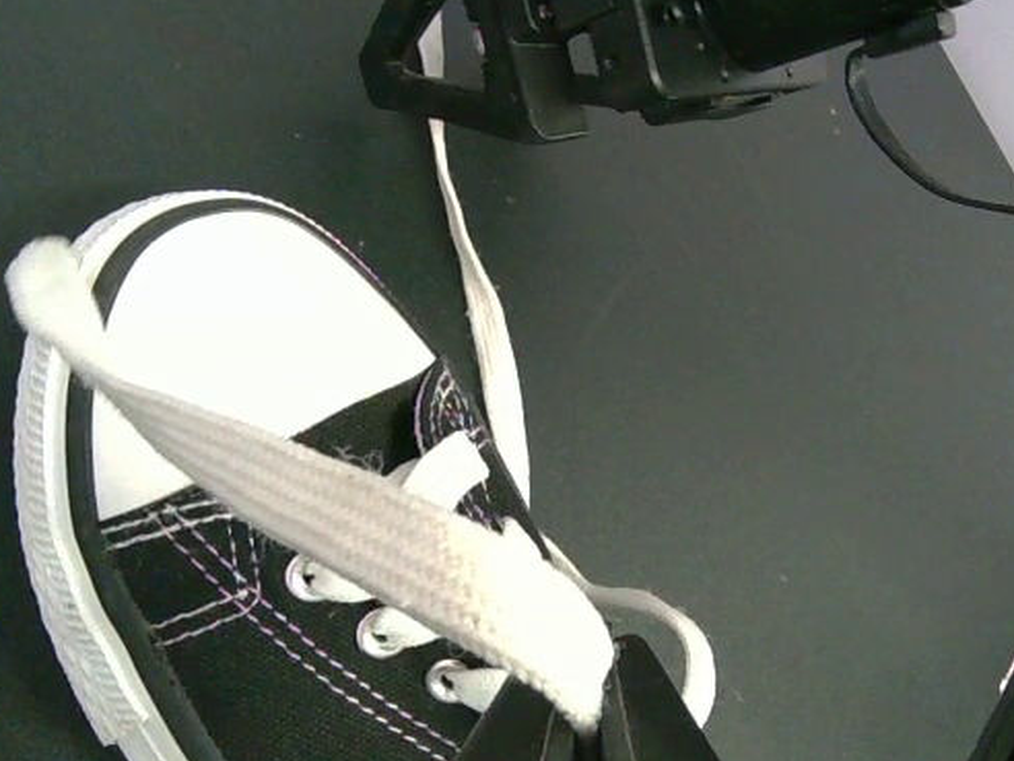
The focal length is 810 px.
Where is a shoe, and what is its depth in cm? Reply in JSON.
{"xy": [178, 388], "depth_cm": 13.9}
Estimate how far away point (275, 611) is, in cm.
14.0
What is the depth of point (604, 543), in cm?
23.4
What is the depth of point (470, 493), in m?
0.155
